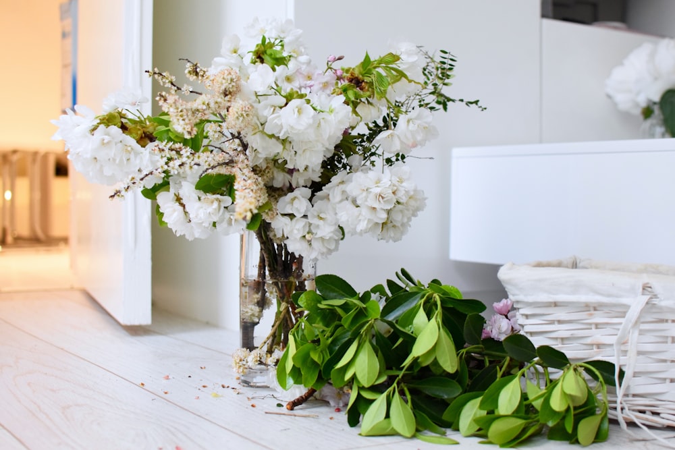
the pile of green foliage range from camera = 1.43 m.
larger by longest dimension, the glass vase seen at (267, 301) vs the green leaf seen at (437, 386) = The glass vase.
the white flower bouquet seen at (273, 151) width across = 0.52 m.
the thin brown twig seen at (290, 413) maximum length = 0.07 m.
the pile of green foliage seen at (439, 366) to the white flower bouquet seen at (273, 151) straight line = 0.34 m.
